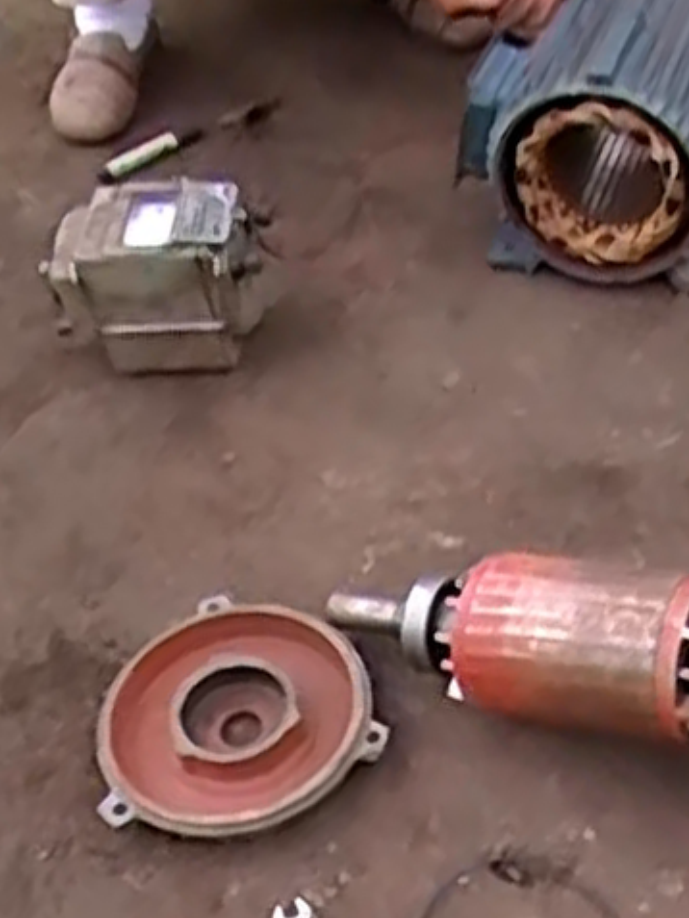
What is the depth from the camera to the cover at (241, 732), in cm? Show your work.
Opposite edges: (96, 728), (389, 728)
Physical span across the view ~ 20.2 cm
Span in the image = 389 - 96 = 293 px
Focal length ~ 1310 px
Depth = focal length * physical span / span in the image = 1310 * 20.2 / 293 = 90.3 cm
